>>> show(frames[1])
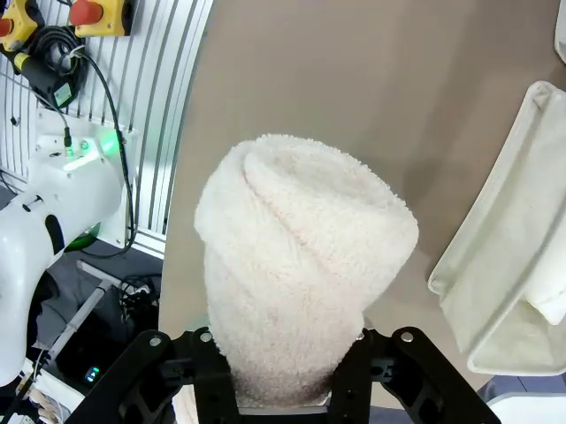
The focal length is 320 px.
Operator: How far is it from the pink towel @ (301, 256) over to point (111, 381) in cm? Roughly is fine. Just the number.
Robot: 7
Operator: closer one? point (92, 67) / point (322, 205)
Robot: point (322, 205)
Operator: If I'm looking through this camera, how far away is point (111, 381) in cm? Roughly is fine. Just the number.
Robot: 8
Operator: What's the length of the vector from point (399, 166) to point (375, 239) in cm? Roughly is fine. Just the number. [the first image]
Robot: 23
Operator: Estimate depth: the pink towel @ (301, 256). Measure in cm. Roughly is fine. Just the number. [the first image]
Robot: 9
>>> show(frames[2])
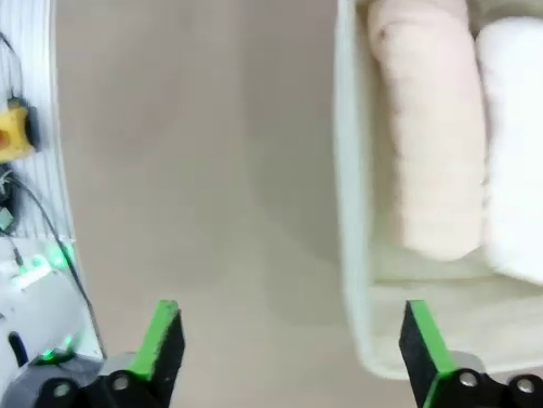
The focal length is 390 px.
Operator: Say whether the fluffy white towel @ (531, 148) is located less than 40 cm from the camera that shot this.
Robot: Yes.
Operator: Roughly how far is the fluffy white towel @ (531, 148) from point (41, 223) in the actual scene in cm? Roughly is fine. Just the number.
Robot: 70
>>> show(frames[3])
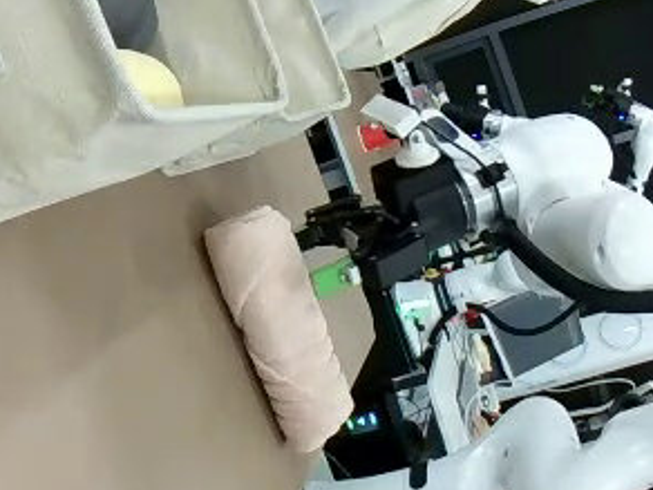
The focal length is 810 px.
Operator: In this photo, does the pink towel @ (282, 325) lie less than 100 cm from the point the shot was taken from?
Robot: Yes.
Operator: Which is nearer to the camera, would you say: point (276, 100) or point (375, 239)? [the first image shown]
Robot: point (375, 239)
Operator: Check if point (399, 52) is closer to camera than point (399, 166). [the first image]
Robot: Yes.
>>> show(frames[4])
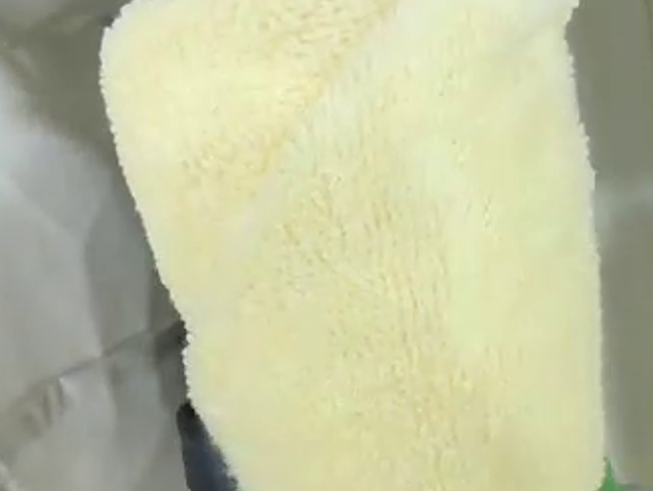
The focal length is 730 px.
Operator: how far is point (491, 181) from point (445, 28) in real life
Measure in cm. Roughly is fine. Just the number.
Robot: 2
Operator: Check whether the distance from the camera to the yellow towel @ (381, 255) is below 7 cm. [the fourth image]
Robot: No.
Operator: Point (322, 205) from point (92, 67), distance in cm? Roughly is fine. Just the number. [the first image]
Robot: 52
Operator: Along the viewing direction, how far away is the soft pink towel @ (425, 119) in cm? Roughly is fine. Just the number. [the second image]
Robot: 25
